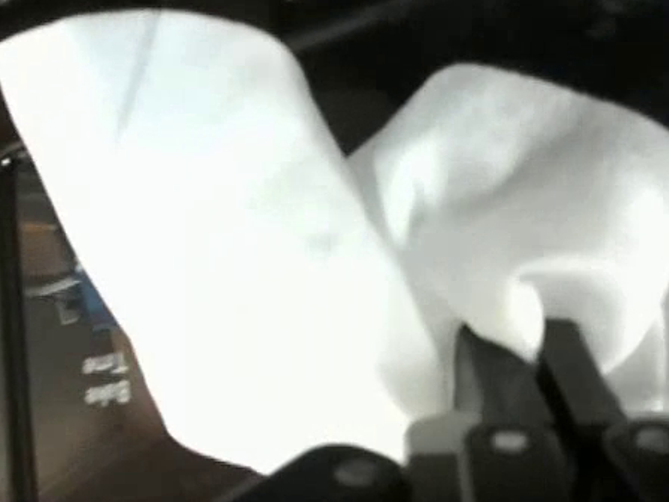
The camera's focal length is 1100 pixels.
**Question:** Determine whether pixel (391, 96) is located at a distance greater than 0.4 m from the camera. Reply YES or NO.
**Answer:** NO

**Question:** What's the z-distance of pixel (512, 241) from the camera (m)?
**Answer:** Pixel (512, 241) sits about 0.164 m away.

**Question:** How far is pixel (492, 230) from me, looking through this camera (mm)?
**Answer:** About 166 mm from the camera.

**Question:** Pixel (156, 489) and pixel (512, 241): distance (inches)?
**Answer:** Just about 3.8 in.

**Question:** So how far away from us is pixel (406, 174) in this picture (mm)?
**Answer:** It's 171 mm away.

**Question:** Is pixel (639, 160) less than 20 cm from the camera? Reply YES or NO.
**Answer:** YES

